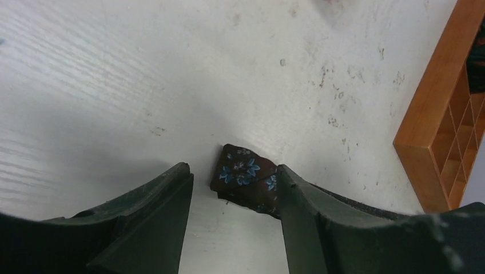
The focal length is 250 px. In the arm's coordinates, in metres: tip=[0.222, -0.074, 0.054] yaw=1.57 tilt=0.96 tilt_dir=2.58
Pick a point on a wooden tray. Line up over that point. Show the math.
Wooden tray: pixel (438, 104)
Where the gripper would land: (197, 156)
Offset right in the image ~ 0.382 m
Offset up in the image ~ 0.045 m
Image right, in the arm's axes = (cos(yaw), sin(yaw)) = (cos(1.57), sin(1.57)) = (0.001, 1.000)
Image up, in the arm's axes = (-sin(yaw), cos(yaw)) = (-1.000, 0.001)
Move = offset right * image right + offset up * image up = 0.382 * (0.001, 1.000) + 0.045 * (-1.000, 0.001) = (-0.045, 0.382) m
Goal = tip + move = (0.222, -0.074) + (-0.045, 0.382) = (0.177, 0.308) m
Length of the move = sqrt((-0.045)**2 + 0.382**2) = 0.385 m
Already lined up (within 0.02 m)? 0.385 >= 0.02, so no
